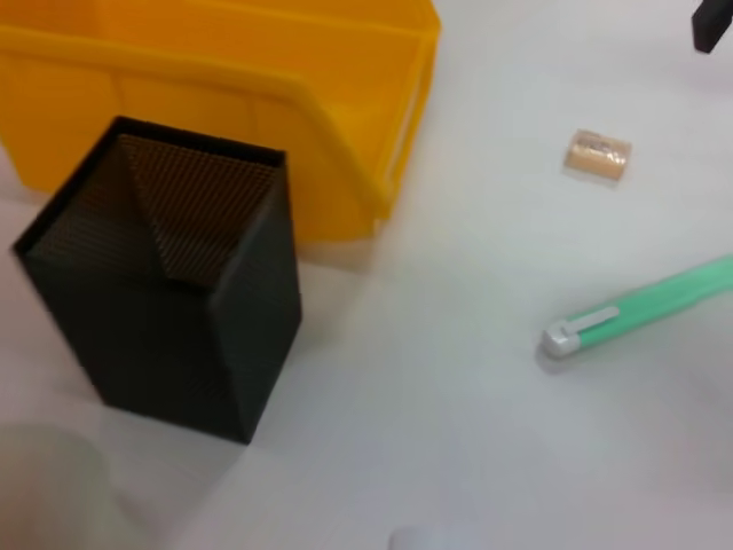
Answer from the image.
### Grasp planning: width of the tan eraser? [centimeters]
It's about 3.4 cm across.

